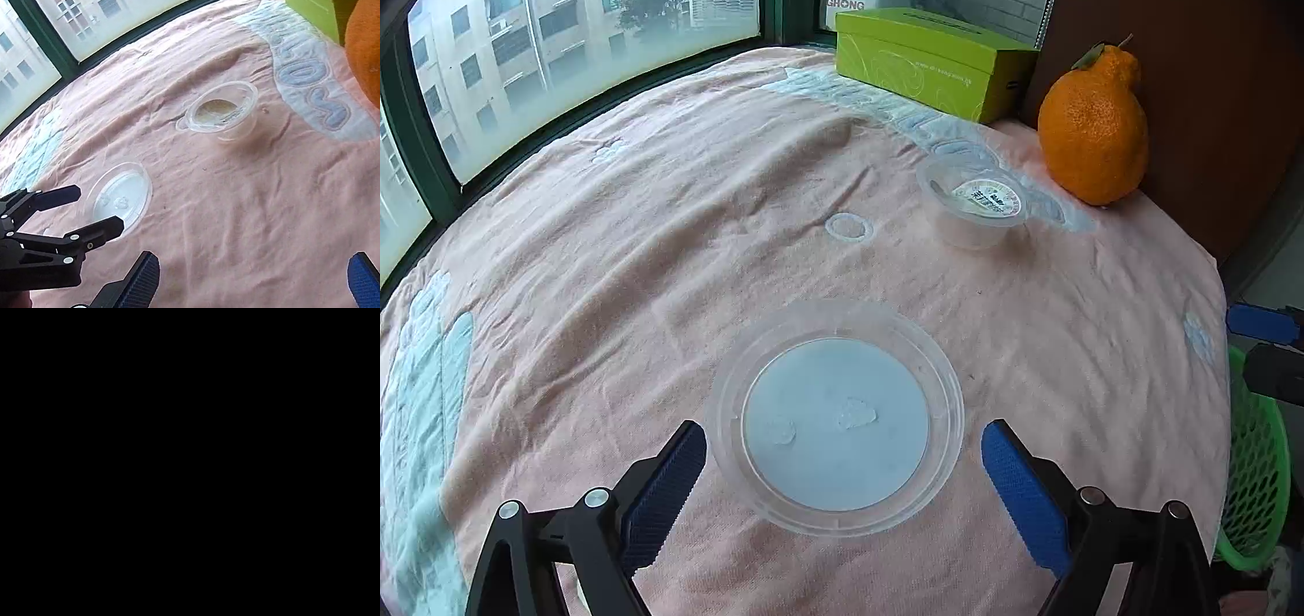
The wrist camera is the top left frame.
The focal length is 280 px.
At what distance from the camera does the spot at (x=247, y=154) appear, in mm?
The depth is 244 mm.
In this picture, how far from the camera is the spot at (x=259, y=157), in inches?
I'd say 9.2 in.
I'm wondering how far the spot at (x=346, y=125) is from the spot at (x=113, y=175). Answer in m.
It's about 0.252 m.
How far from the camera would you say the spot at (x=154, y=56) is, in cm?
The depth is 50.0 cm.
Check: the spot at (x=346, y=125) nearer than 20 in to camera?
yes
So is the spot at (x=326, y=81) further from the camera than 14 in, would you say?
no
